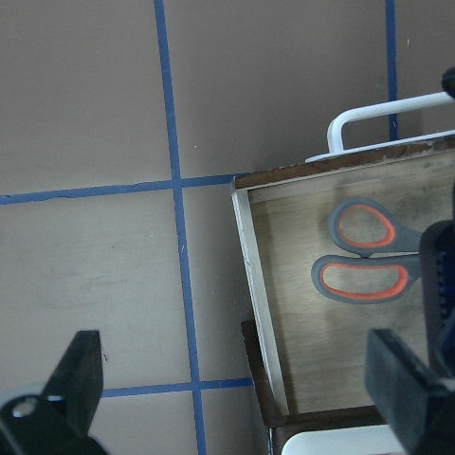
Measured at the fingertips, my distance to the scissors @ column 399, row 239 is 26.5 cm.
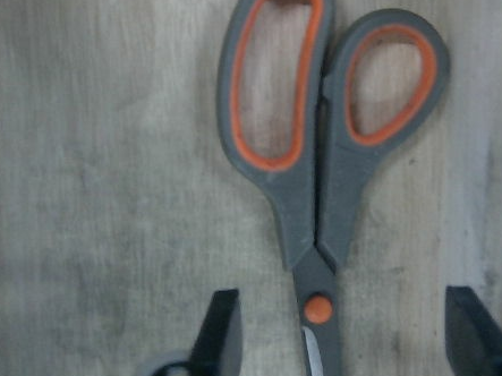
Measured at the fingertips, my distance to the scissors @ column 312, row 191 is 4.1 cm.
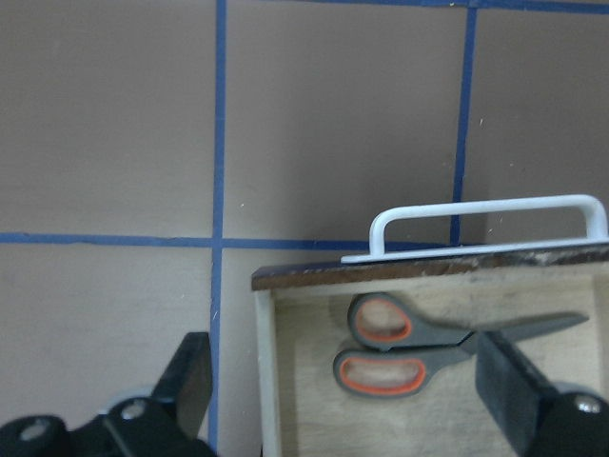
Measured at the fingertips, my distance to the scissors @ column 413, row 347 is 19.4 cm.
